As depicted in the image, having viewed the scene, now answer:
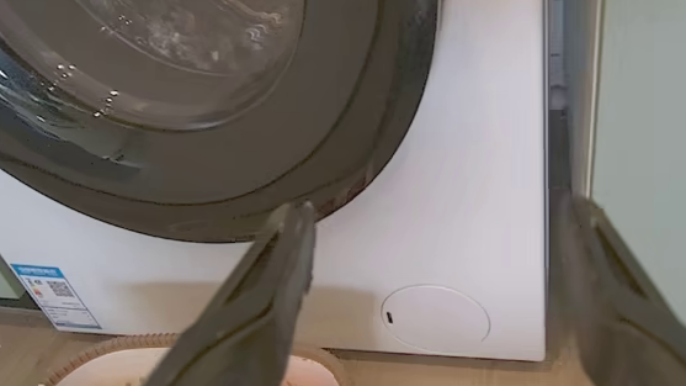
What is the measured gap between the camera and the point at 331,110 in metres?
0.449

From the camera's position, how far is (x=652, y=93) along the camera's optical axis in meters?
0.415

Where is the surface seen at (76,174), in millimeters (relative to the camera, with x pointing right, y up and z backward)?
(-232, 17, -571)

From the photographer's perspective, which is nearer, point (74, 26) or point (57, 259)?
point (74, 26)

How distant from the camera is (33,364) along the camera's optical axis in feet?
2.796

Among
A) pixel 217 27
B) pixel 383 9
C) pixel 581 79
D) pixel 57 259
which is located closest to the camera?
pixel 383 9

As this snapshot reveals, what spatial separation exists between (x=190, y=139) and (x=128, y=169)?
0.066 meters

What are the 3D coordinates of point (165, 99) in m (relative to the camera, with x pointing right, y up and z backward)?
(-0.156, 0.083, -0.559)

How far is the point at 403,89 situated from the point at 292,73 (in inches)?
3.67

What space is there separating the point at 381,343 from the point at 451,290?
0.126m

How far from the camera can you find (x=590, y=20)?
0.393 metres

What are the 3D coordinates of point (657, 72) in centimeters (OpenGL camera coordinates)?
(22.4, 8.4, -40.3)

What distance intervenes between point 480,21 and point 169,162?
29.4cm

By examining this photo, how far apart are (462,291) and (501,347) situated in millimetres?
95

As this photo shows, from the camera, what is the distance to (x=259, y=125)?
0.494 metres

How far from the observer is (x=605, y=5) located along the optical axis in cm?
38.2

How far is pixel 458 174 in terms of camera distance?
19.82 inches

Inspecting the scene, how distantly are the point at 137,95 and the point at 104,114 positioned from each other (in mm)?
32

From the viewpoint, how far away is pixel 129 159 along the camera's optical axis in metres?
0.555

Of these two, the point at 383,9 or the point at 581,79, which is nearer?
the point at 383,9

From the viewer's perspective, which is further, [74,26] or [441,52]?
[74,26]

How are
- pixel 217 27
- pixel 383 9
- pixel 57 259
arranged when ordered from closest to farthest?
pixel 383 9 < pixel 217 27 < pixel 57 259

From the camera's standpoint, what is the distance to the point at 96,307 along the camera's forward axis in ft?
2.557
